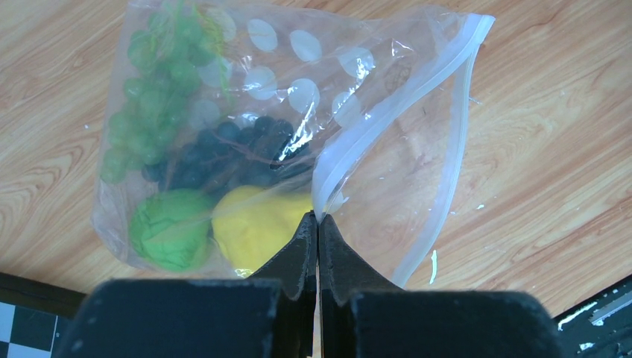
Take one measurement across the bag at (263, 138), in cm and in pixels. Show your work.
Physical size ≈ 32.1 cm
Opposite edges: (103, 131), (463, 147)
Size in pixels = sqrt((463 - 103)^2 + (147 - 131)^2) = 360 px
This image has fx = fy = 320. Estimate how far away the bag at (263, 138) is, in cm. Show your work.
Distance from the camera = focal length * physical size / size in pixels = 320 * 32.1 / 360 = 28.5 cm
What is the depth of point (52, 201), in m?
0.296
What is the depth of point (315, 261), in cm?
9.4
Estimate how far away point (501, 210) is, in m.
0.296
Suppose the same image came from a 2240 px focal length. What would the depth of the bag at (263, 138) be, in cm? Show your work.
Distance from the camera = focal length * physical size / size in pixels = 2240 * 32.1 / 360 = 199.7 cm
